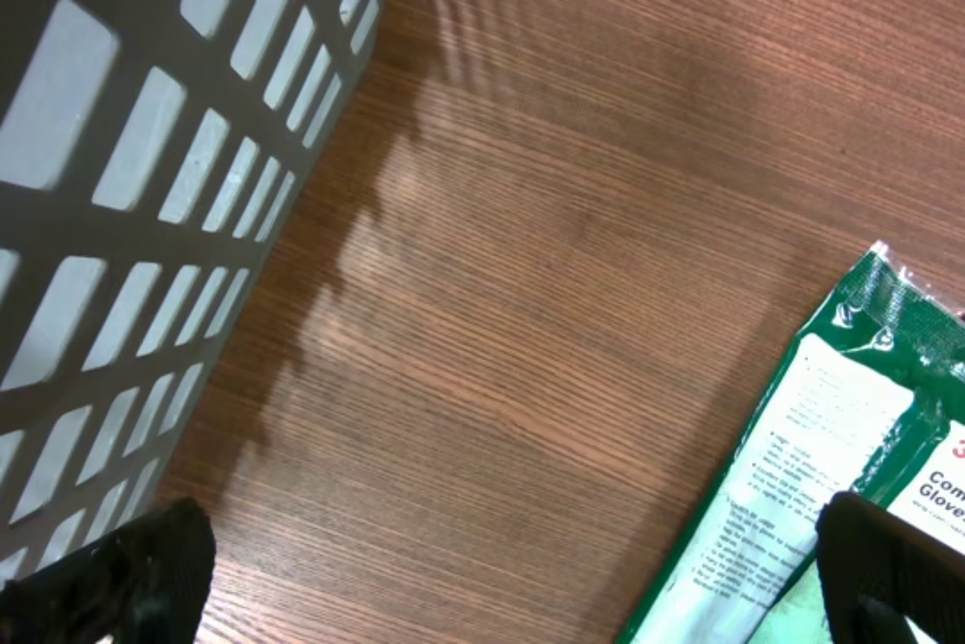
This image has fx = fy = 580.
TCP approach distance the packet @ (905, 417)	13.2 centimeters
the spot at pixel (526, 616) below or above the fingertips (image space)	below
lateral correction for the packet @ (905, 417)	right
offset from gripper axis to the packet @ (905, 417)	right: 16.5 centimeters and down: 7.2 centimeters
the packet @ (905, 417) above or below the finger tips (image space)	above
